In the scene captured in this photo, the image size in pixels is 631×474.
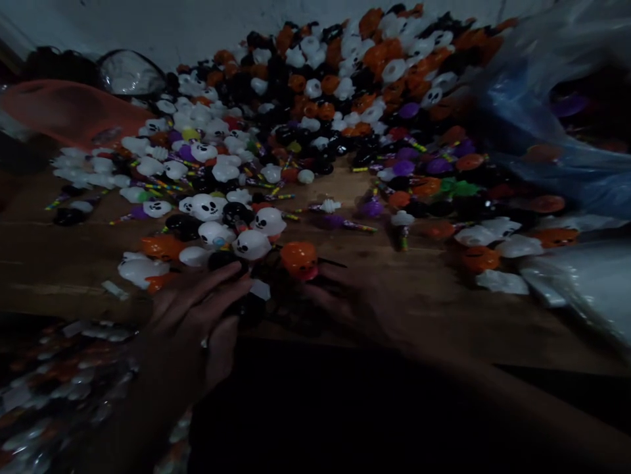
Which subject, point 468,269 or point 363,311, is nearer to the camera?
point 363,311

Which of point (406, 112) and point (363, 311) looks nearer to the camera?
point (363, 311)

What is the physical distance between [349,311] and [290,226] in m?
0.196

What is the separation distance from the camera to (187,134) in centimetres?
34.6

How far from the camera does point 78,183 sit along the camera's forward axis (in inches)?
13.66

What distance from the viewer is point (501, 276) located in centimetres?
30.0

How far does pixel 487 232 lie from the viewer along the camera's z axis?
12.52 inches

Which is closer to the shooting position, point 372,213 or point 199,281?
point 199,281

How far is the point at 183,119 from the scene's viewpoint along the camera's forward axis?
336 millimetres

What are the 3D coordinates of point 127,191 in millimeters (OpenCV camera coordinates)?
(-342, -110, 328)

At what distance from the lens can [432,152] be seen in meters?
0.413

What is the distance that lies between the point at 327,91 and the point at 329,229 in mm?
407

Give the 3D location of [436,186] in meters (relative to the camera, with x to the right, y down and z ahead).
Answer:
(0.193, -0.110, 0.370)

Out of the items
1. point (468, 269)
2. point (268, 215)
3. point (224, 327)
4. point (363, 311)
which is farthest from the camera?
point (468, 269)

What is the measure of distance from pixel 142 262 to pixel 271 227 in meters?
0.137

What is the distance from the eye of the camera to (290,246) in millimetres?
187

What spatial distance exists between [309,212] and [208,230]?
0.608ft

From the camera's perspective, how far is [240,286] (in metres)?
0.149

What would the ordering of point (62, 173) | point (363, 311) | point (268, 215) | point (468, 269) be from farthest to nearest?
point (62, 173) > point (468, 269) > point (268, 215) > point (363, 311)

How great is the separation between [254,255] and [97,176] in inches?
15.10

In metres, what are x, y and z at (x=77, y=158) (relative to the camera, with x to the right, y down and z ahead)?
(-0.526, -0.233, 0.379)

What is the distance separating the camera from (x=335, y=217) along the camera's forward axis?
1.076 feet

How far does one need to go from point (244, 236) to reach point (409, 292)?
0.239 meters
